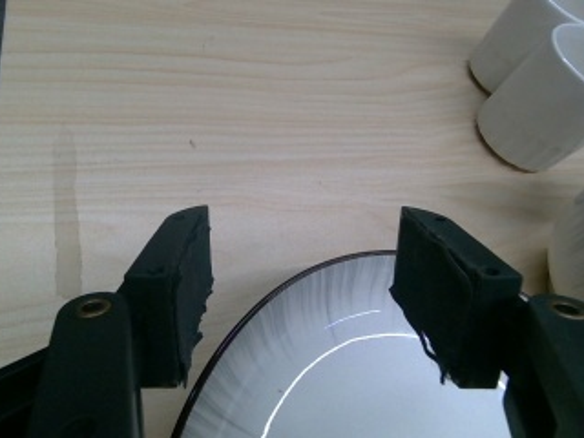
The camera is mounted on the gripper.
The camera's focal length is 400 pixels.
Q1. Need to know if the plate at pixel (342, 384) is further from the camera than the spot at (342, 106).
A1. No.

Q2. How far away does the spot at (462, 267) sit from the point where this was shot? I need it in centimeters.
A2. 8

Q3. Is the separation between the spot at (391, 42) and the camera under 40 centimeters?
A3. Yes.

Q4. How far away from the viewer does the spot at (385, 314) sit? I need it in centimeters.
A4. 16

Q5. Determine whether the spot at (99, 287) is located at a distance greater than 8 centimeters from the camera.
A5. Yes.

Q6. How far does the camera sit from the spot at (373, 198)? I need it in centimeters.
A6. 22

